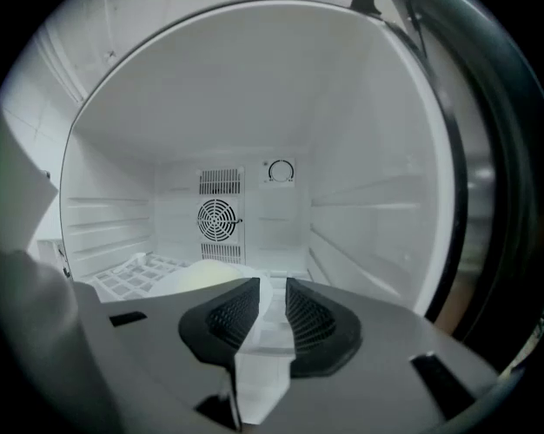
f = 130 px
Question: Figure out the depth difference between pixel (x=317, y=211) and the closer pixel (x=328, y=150)
[inches] Round it. Tell me briefly.
Answer: Just about 2 in.

Question: So how far away from us is pixel (x=249, y=322) in this picture, in inches? Round it. Tell me briefly.
Answer: I'd estimate 4 in.

Question: Does pixel (x=195, y=141) lie farther from the camera than pixel (x=184, y=170)?
Answer: no

